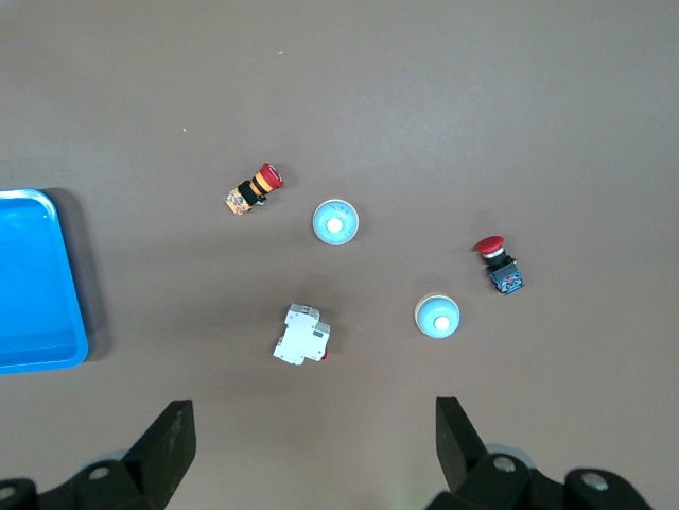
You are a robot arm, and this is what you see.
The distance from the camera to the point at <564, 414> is 63.6cm.
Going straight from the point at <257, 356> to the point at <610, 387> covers 54.4cm.
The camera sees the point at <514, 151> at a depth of 55.9cm.
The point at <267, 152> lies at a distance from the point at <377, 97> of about 16.6cm.
